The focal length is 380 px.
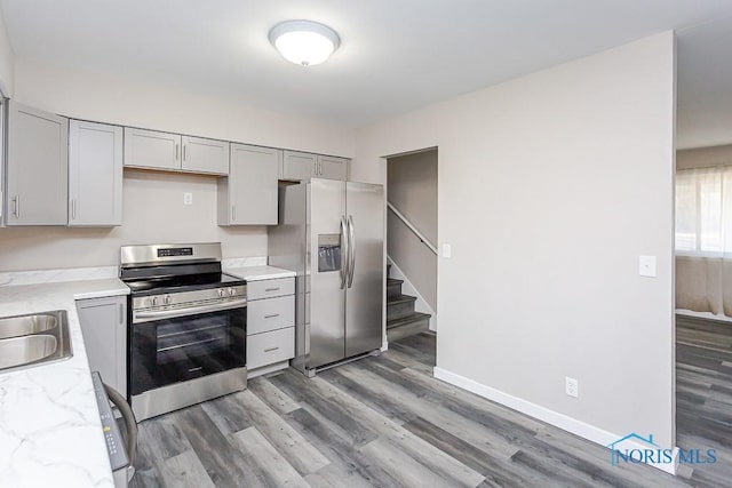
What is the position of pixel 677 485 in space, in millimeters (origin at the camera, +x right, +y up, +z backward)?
(1638, -1269, -2010)

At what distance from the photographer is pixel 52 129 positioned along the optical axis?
98.6 inches

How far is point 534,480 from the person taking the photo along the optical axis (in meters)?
2.04

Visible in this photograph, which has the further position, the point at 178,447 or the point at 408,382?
the point at 408,382

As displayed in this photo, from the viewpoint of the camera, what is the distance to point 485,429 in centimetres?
255

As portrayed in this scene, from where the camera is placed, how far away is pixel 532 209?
8.97ft

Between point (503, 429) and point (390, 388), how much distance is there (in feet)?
3.13

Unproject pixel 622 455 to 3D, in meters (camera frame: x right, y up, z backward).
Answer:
(1.52, -1.25, -2.26)

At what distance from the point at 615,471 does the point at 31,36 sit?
4157 mm

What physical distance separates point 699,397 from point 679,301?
11.0 ft

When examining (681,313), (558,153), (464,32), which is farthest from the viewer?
(681,313)

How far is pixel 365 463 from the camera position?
219 cm

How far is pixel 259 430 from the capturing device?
99.3 inches

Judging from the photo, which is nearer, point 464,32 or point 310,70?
point 464,32

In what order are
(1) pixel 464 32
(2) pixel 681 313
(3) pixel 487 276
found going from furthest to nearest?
(2) pixel 681 313
(3) pixel 487 276
(1) pixel 464 32

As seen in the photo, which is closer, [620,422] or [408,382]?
[620,422]

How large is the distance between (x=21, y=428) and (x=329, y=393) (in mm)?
2419

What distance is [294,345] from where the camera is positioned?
3561mm

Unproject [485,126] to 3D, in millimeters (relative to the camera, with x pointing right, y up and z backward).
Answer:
(943, 930, -3018)

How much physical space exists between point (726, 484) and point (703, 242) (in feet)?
15.0

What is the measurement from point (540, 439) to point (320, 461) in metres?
1.39

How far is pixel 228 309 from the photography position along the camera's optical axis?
3018 mm

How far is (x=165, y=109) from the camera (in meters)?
3.07
